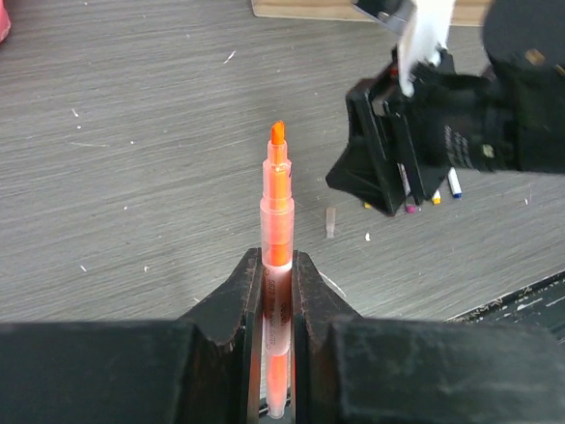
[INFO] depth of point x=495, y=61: 15 cm
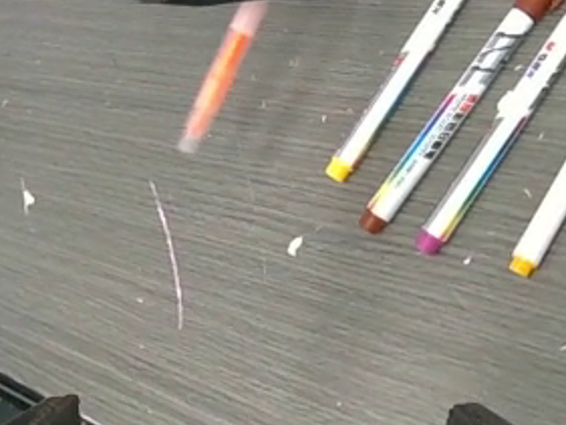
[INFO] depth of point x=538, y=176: 30 cm
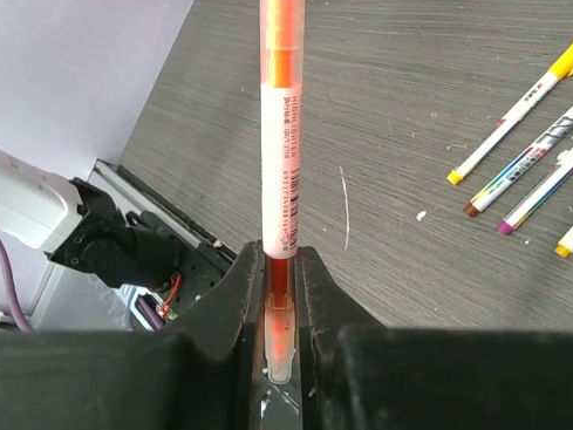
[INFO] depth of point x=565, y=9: 32 cm
